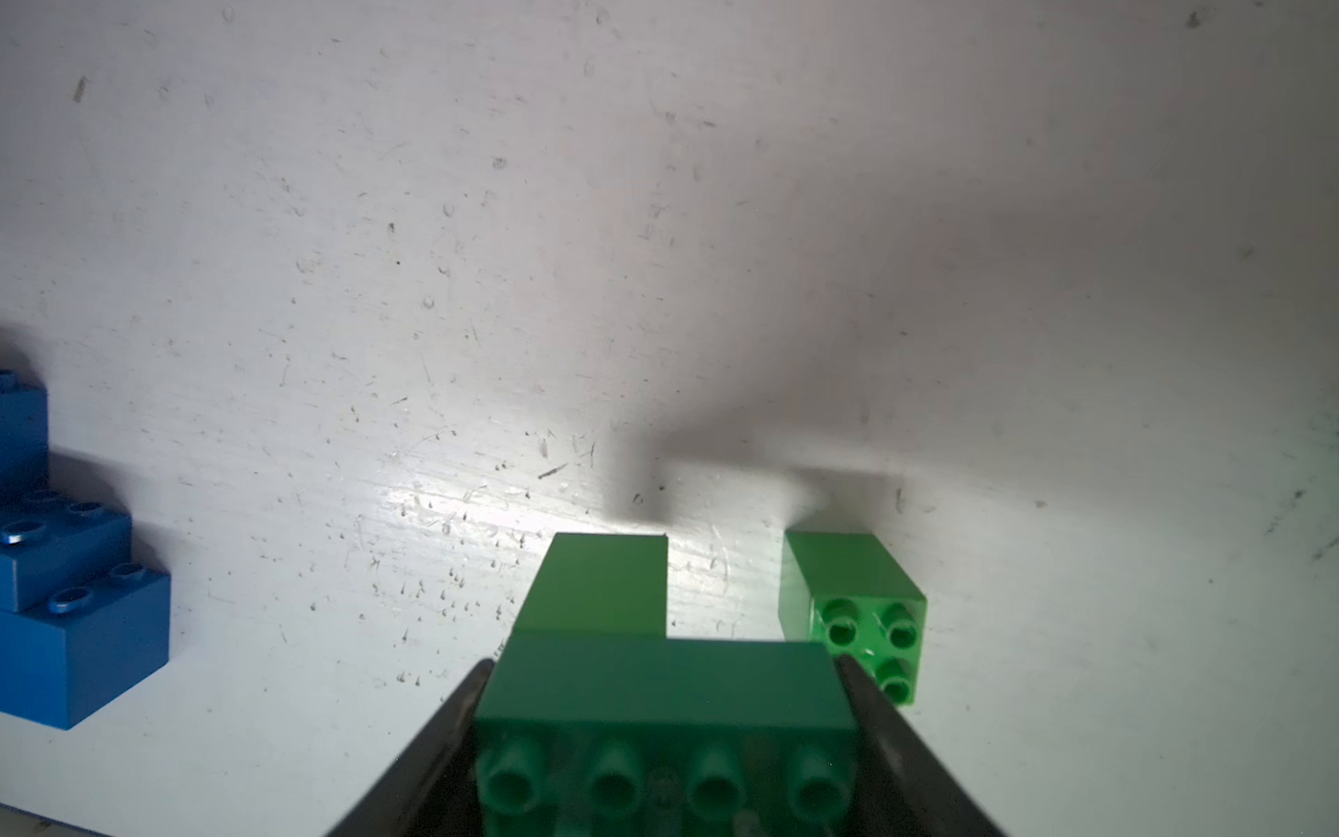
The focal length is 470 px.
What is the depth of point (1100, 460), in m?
0.156
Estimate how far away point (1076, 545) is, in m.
0.162
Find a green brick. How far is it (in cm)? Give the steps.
Location: (634, 734)
Endpoints: (478, 735), (856, 735)
Size in pixels = 856 − 478 = 378 px
Real size ≈ 5.7 cm
Distance = focal length × real size / size in pixels = 470 × 5.7 / 378 = 7.1 cm
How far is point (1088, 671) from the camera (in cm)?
17.0
